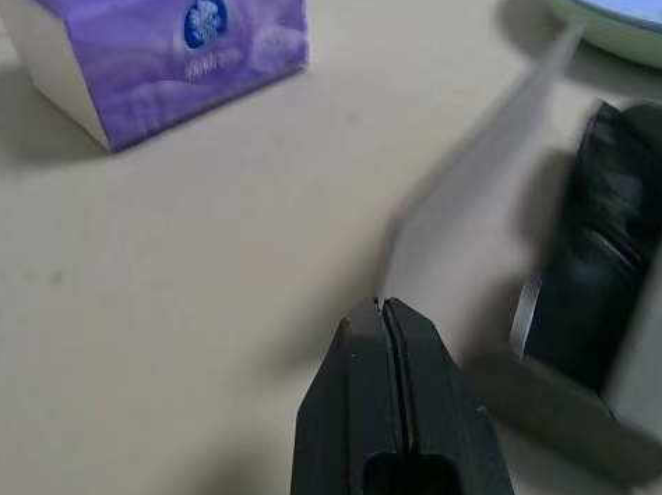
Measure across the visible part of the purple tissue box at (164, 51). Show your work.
Real size: about 14.2 cm
Edge pixels: (17, 51), (307, 51)
Apparent size = 307 - 17 = 290 px
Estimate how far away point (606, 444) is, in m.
0.139
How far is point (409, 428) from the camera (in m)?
0.084
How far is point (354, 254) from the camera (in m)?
0.208
